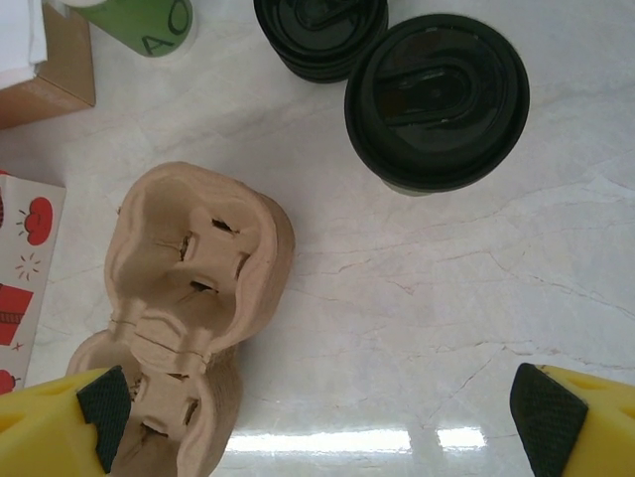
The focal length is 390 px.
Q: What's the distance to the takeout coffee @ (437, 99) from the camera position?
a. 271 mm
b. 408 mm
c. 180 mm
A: c
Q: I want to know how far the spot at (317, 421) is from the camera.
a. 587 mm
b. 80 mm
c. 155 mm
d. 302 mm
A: d
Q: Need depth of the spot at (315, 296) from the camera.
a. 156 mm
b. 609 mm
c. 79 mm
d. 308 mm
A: d
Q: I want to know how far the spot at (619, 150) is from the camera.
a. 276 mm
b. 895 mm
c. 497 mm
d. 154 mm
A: a
